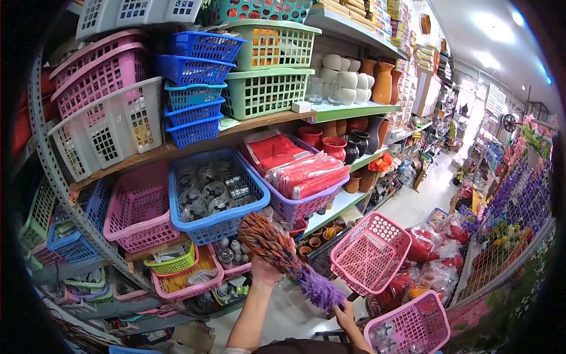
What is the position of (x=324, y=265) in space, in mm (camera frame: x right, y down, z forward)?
(288, 704, 1264)

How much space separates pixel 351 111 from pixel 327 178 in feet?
1.612

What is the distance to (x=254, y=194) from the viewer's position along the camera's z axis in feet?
2.052

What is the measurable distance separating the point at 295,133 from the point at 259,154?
0.496m

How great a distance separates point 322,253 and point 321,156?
0.852 metres

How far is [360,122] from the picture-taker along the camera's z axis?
1072mm

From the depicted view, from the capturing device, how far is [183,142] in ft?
1.129

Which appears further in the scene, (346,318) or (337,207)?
(337,207)

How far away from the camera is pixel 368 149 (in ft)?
3.478

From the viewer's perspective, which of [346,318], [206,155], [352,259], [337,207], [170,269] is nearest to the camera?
[346,318]

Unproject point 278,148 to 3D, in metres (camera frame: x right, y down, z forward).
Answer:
(-0.034, -0.106, 0.715)

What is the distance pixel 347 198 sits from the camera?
138.7cm

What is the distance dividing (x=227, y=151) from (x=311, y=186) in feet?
1.300

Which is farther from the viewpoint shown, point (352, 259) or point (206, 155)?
point (352, 259)

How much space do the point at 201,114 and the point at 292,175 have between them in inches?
12.85

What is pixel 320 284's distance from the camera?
15.09 inches

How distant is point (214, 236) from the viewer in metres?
0.525

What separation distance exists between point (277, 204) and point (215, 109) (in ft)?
1.261

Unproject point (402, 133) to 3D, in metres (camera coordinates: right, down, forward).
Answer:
(1.020, -0.373, 1.335)

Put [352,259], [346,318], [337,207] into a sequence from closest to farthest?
[346,318] < [352,259] < [337,207]

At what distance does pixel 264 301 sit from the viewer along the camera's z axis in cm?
36.5

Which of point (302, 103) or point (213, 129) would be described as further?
point (302, 103)

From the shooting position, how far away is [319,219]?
45.91 inches
